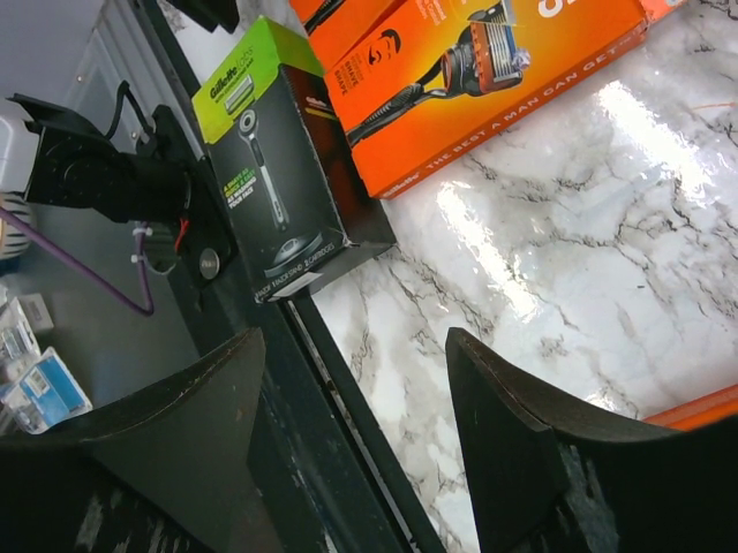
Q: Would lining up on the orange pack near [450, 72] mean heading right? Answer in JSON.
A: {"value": true}
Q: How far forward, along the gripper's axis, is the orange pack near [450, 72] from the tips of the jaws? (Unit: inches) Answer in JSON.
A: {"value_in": 7.3}
